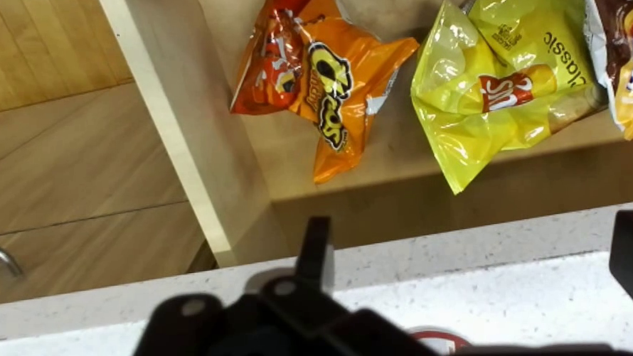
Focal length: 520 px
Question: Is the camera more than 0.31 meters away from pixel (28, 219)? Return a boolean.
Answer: true

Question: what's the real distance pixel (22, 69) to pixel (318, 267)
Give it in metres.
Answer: 1.259

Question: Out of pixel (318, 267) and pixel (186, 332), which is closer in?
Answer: pixel (186, 332)

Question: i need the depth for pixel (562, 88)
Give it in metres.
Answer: 0.288

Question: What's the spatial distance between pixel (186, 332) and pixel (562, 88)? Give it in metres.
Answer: 0.263

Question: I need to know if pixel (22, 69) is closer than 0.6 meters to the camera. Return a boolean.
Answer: false

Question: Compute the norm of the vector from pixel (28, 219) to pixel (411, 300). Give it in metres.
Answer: 0.448

